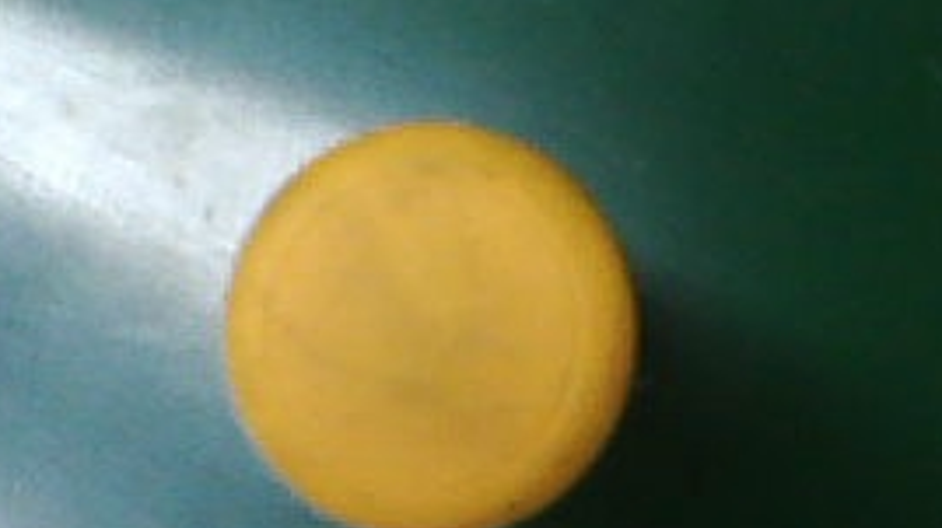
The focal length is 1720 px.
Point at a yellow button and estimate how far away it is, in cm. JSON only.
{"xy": [435, 323], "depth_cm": 14.8}
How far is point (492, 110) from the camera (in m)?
0.23
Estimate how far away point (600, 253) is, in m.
0.15
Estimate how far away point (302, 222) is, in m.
0.15
